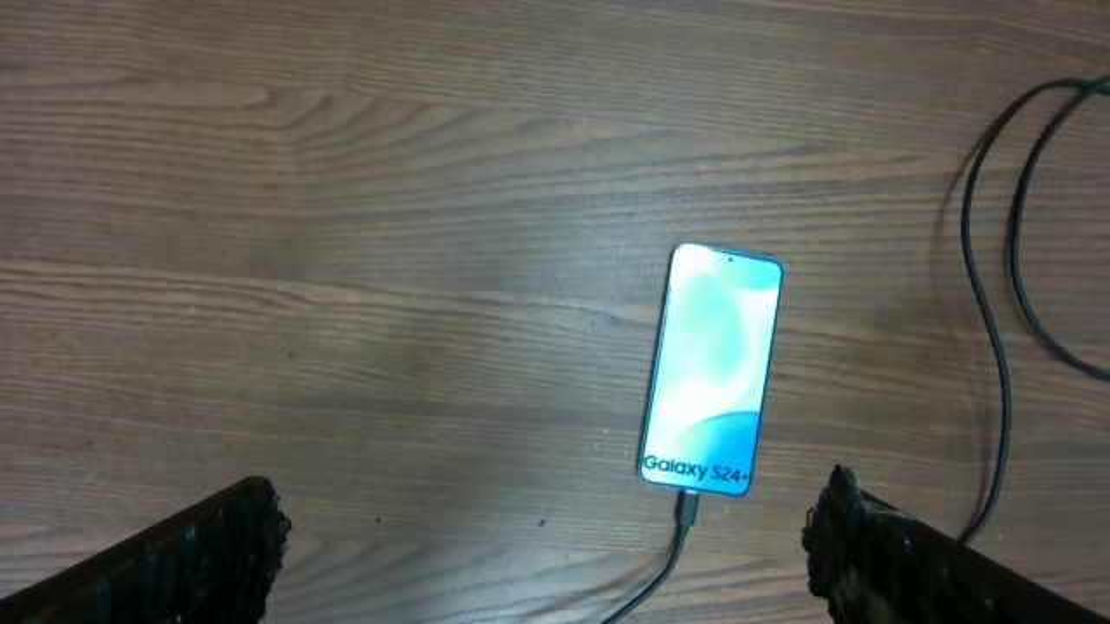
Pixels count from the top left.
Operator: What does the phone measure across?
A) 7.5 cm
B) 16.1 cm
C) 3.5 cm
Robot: A
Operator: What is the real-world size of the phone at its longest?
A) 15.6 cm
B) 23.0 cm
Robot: A
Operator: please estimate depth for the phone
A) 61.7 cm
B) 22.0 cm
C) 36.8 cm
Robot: C
